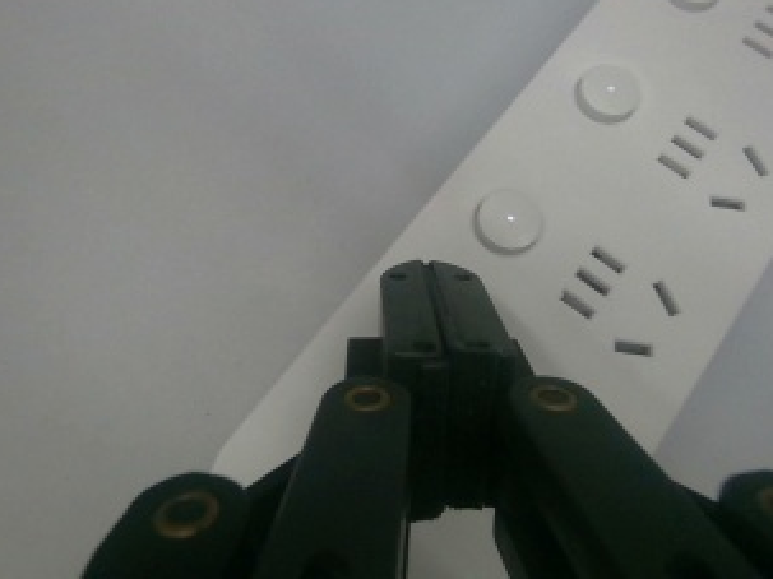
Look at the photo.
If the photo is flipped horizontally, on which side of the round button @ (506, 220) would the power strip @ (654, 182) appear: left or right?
left
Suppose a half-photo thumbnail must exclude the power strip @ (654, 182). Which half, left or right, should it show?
left
